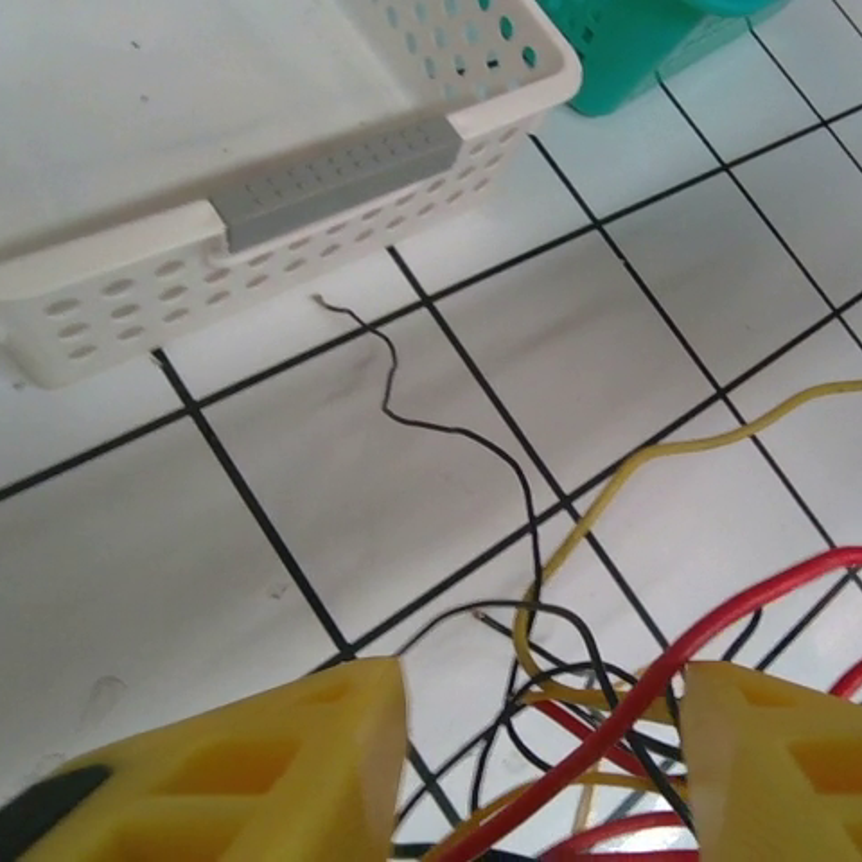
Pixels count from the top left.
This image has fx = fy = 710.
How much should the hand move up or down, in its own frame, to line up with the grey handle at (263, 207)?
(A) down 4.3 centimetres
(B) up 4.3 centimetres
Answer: B
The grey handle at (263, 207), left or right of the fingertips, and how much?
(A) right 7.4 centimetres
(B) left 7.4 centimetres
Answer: B
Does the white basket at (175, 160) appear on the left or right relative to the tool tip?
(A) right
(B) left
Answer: B
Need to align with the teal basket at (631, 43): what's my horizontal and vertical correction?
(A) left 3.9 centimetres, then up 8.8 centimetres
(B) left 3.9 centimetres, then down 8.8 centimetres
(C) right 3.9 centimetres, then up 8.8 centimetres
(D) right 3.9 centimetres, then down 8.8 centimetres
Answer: C
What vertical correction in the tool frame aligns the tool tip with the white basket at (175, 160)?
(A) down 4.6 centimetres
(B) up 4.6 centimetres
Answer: B
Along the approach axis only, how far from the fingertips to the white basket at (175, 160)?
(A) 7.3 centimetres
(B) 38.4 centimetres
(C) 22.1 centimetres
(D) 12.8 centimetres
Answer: C
